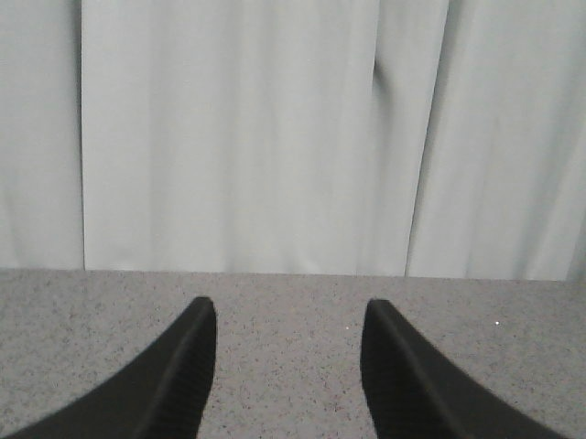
Seen from the camera, the spot at pixel [15, 96] lies at a depth of 49.2 centimetres.
Between the spot at pixel [347, 259] and the spot at pixel [114, 189], the nearer to the camera turns out to be the spot at pixel [114, 189].
The distance of the spot at pixel [24, 56] from the spot at pixel [48, 324] is about 28.4 centimetres.
The camera is separated from the spot at pixel [114, 38] by 47.6 centimetres.
In this photo, of the spot at pixel [48, 324] and the spot at pixel [224, 206], the more distant one is the spot at pixel [224, 206].
The spot at pixel [24, 56] sits 47.8 centimetres from the camera.
The distance from the spot at pixel [114, 38] to the spot at pixel [224, 206] is 23.0 centimetres.
The segment joining the spot at pixel [114, 189] and the spot at pixel [15, 96] has a length of 14.2 centimetres.
